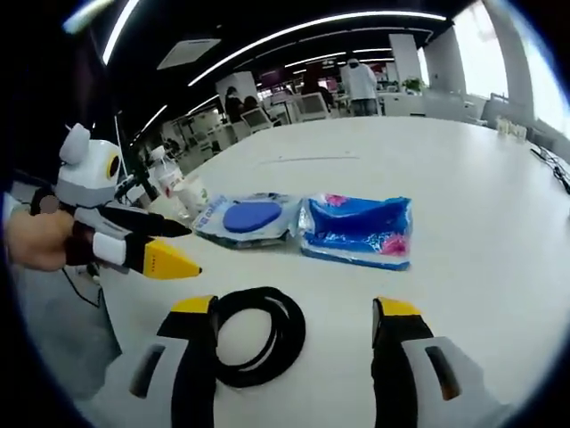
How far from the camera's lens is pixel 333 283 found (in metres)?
0.18

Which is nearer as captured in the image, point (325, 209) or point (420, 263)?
point (420, 263)

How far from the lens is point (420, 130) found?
503 millimetres

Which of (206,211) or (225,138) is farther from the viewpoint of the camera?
(225,138)

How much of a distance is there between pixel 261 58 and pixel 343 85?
156.32 inches

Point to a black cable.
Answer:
(258, 334)

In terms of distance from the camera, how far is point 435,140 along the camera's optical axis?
1.348ft

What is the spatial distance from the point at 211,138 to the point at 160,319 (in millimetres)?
5020

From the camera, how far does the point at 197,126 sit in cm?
481.3

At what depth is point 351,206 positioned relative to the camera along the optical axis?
0.812 feet

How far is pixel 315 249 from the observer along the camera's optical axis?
216mm

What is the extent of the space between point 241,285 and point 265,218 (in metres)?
0.11

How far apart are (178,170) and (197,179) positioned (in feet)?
0.25

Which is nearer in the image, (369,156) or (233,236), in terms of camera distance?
(233,236)

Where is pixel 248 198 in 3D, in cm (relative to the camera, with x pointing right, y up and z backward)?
(-8.8, 3.6, -35.4)

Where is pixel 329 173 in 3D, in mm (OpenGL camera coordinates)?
(73, 90, -374)

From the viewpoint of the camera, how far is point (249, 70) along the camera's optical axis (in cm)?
450.7

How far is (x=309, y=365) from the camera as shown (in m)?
0.12
